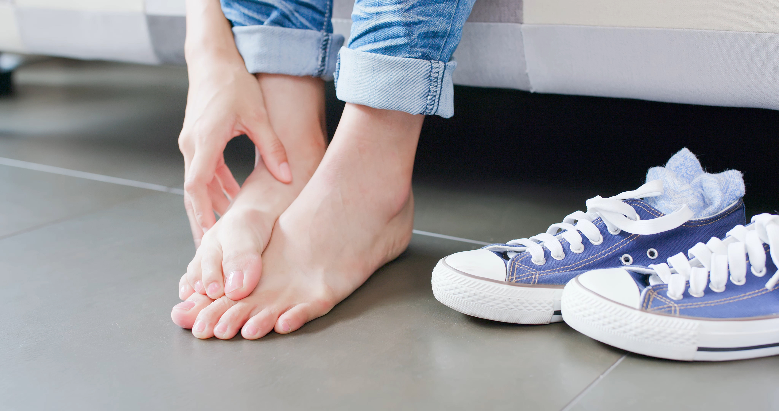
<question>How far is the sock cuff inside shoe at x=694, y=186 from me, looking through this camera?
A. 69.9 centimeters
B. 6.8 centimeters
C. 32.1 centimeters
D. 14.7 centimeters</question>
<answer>A. 69.9 centimeters</answer>
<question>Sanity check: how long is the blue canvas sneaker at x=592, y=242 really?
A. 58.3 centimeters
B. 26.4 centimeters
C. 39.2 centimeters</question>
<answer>B. 26.4 centimeters</answer>
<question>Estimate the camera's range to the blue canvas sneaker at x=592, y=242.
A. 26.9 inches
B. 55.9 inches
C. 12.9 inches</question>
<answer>A. 26.9 inches</answer>
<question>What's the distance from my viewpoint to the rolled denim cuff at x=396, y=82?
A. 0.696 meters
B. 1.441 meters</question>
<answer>A. 0.696 meters</answer>
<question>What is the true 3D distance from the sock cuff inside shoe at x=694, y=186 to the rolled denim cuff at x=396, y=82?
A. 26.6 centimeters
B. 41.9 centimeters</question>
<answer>A. 26.6 centimeters</answer>
